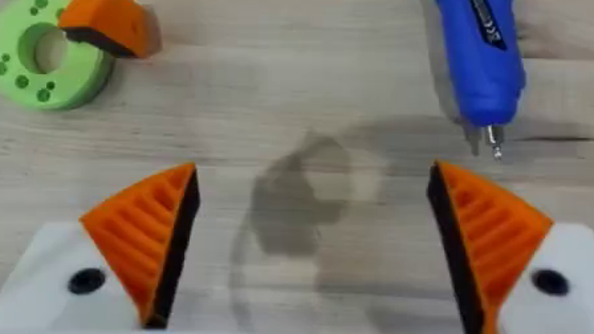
Q1. Which is farther out, the blue screwdriver at (x=475, y=12) or point (x=151, y=7)?
A1. point (x=151, y=7)

Q2. Point (x=580, y=68) — depth? Roughly is fine.
A2. about 35 cm

Q3. What's the spatial distance between point (x=552, y=200) and point (x=580, y=68)? Roughly is fine.
A3. about 10 cm

